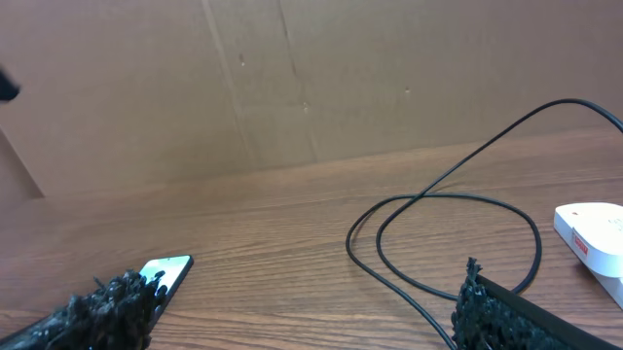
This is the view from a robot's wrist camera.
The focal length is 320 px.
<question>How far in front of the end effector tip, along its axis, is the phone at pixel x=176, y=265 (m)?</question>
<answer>About 0.264 m.</answer>
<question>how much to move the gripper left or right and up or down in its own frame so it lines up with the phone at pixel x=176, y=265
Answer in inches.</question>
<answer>7.1 in to the left, 8.7 in down.</answer>
